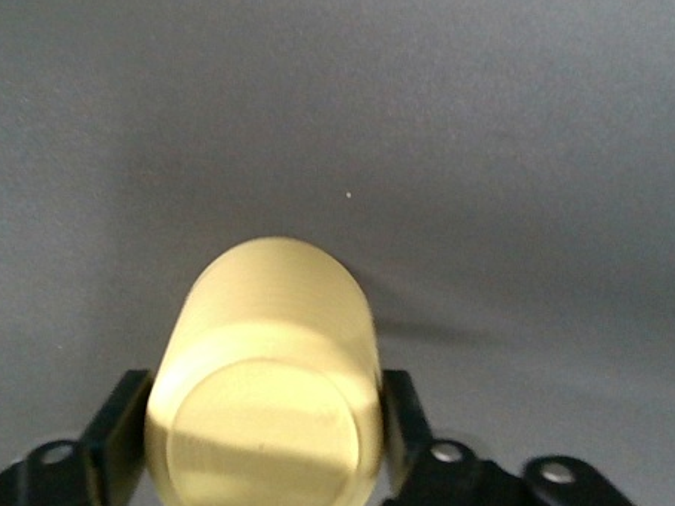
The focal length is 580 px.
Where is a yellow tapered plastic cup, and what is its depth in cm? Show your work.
Location: (266, 444)
Endpoints: (150, 397), (378, 397)
Apparent size = 378 - 150 = 228 px
Real size ≈ 5.4 cm
Distance = focal length × real size / apparent size = 580 × 5.4 / 228 = 13.7 cm
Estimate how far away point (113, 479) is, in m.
0.12
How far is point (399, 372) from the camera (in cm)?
15.2
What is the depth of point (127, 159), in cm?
21.4
